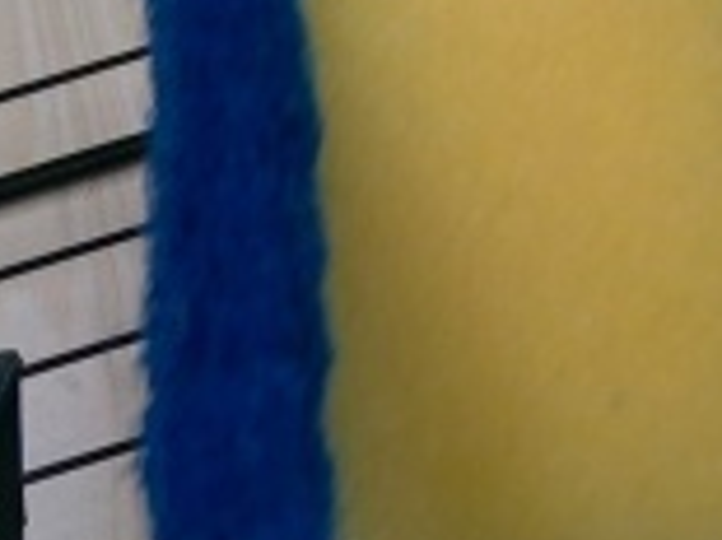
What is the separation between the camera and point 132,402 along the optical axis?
19.3 centimetres

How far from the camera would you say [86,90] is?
0.727ft

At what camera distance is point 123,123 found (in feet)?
0.72

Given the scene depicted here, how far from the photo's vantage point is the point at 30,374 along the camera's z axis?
0.633ft

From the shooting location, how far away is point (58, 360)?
0.636ft

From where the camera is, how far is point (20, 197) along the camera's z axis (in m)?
0.21

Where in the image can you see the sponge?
[538, 211]

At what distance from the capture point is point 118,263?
20.5 centimetres

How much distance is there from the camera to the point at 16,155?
21.4 cm
